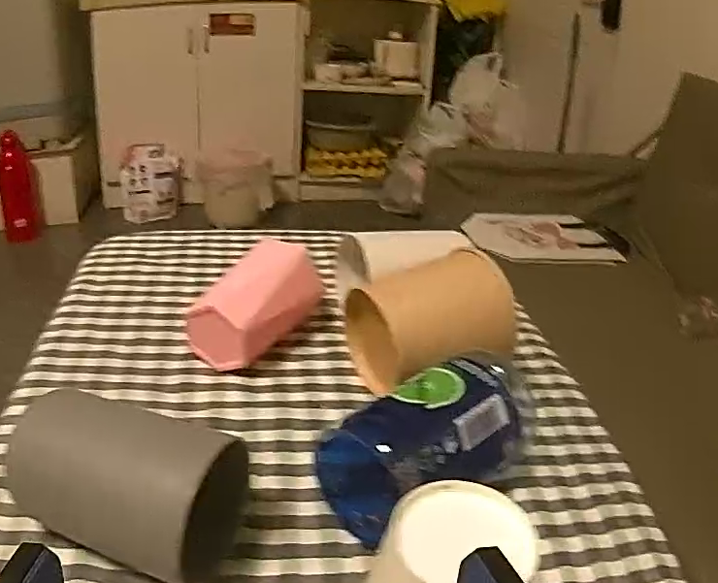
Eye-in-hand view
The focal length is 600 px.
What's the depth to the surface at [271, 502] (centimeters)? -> Somewhere near 28.9 cm.
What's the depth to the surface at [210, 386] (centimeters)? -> Somewhere near 37.2 cm.
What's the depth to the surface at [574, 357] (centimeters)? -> Somewhere near 85.4 cm.
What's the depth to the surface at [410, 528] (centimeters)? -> Somewhere near 19.0 cm.
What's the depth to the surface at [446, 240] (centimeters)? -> Somewhere near 45.9 cm.
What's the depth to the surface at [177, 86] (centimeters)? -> Somewhere near 189.3 cm.
